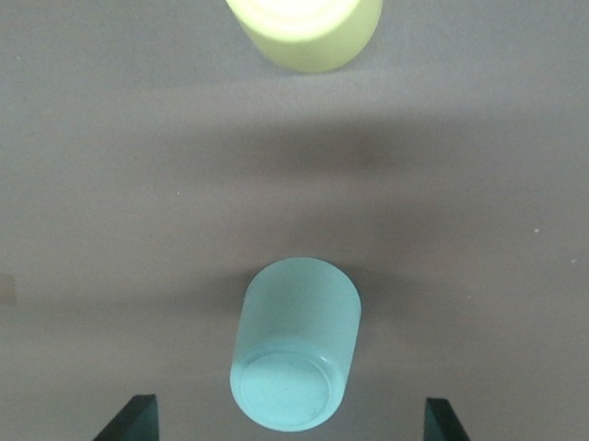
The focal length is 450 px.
Prompt: what is distance of the yellow cup seen at 298,8 to the camera
Give it in cm.
Response: Approximately 16.9 cm

Prompt: does the upturned mint green cup seen at 295,342 sit further than 37 cm away from the lens
Response: No

Prompt: What is the distance between the camera and the surface at 371,402 (cm)?
Response: Approximately 31.1 cm

Prompt: Can you tell if the surface at 262,262 is more than 13 cm away from the camera?
Response: Yes

Prompt: Is the surface at 163,61 at less than 46 cm from the camera?
Response: Yes

